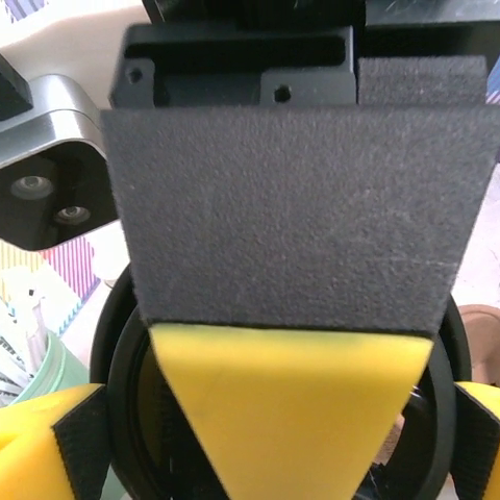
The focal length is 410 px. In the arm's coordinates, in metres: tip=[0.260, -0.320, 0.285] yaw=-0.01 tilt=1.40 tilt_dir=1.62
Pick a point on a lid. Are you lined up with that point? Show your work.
Lid: at (122, 427)
Spot straight below the gripper: (277, 406)
Error right in the image ≈ -0.033 m
Error up in the image ≈ -0.004 m
Image right, in the arm's axes = (cos(yaw), sin(yaw)) = (cos(-0.01), sin(-0.01)) = (1.000, -0.010)
Image up, in the arm's axes = (-sin(yaw), cos(yaw)) = (0.010, 1.000)
Move = error right * image right + error up * image up = -0.033 * (1.000, -0.010) + (-0.004) * (0.010, 1.000) = (-0.033, -0.004) m
New position = tip + move = (0.260, -0.320) + (-0.033, -0.004) = (0.227, -0.324) m
Distance to move = sqrt((-0.033)^2 + (-0.004)^2) = 0.033 m
Lined up (within 0.02 m)? 0.033 >= 0.02, so no
